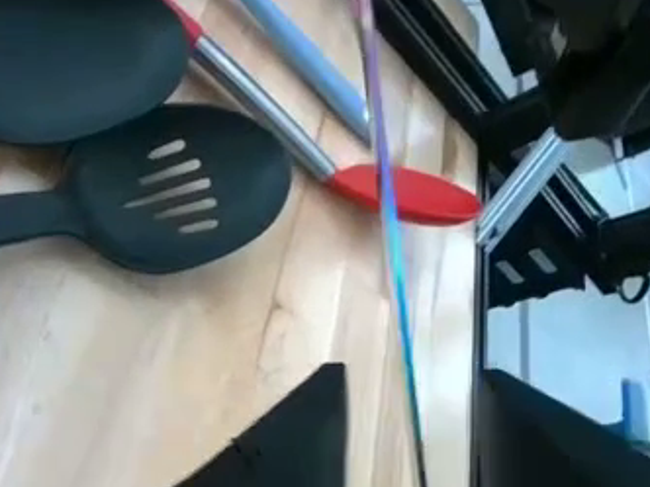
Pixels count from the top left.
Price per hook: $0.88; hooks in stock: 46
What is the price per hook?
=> $0.88 per hook
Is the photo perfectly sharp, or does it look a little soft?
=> The photo looks a little soft and blurry.
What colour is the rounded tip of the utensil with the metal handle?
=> The rounded tip is red.
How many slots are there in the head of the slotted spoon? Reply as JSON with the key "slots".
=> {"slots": 5}
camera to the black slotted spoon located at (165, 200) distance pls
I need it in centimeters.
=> 26.9 centimeters
